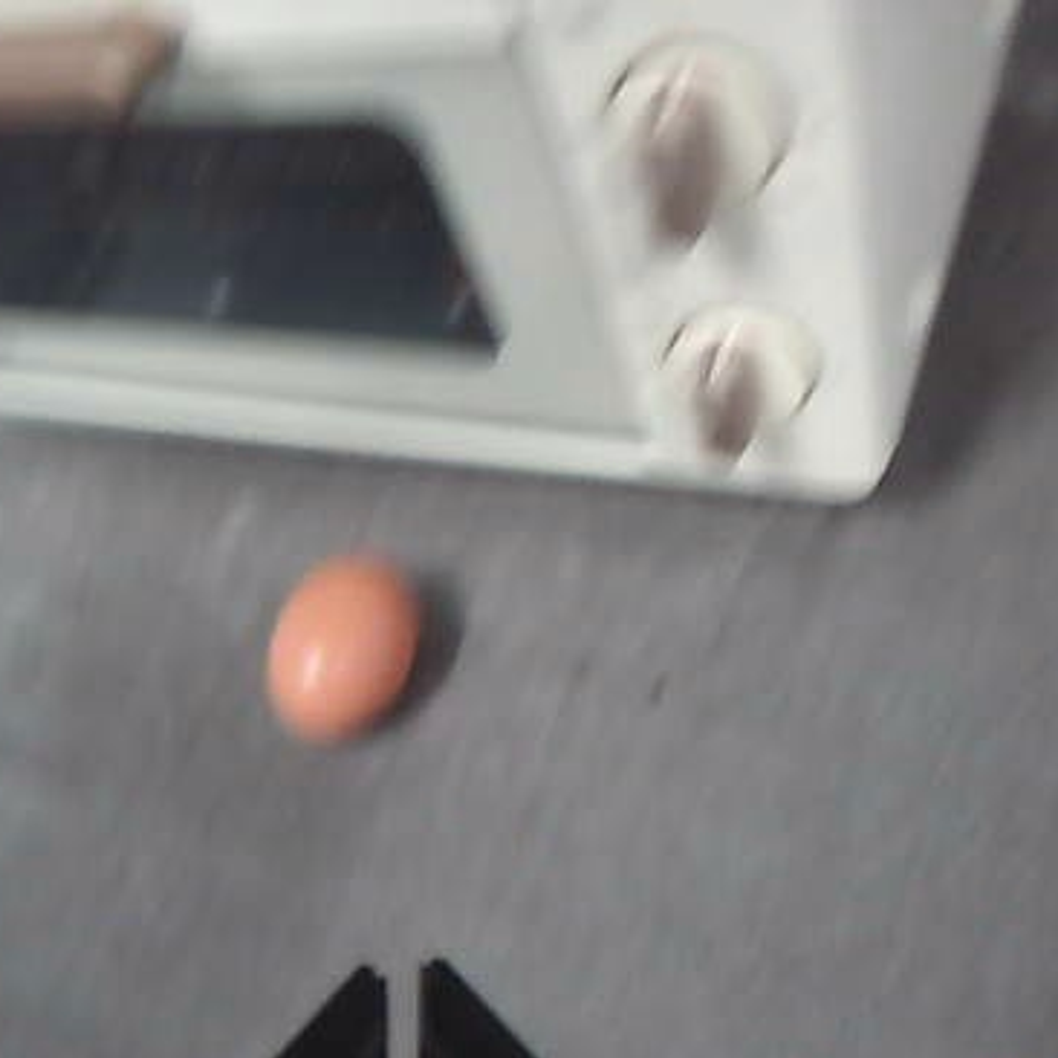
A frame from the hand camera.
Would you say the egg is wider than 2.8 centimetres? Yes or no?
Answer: yes
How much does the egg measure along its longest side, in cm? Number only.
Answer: 6.0
